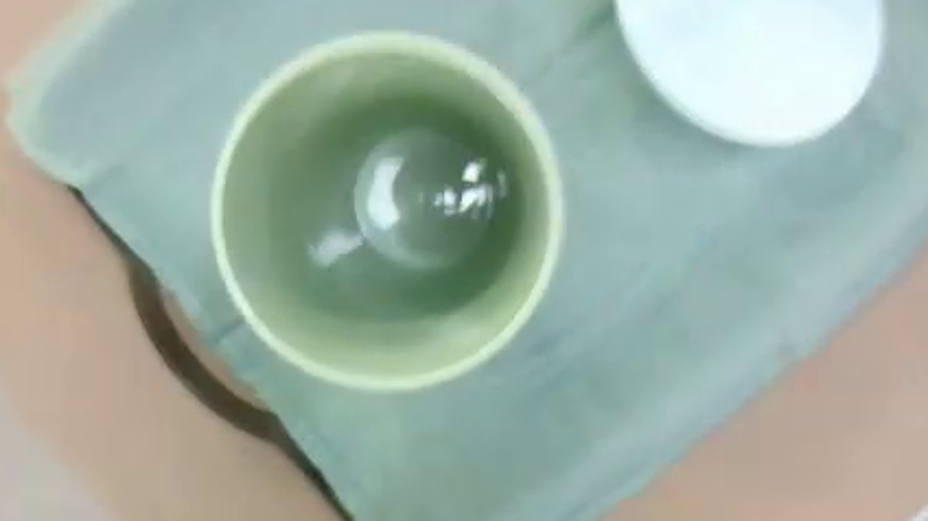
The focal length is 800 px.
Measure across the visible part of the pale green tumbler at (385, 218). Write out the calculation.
Physical size ≈ 8.8 cm
Opposite edges: (331, 381), (444, 43)
Size in the image = √((444 - 331)² + (381 - 43)²) = 356 px
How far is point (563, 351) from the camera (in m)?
0.350
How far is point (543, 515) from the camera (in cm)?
36.7
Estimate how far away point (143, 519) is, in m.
0.407
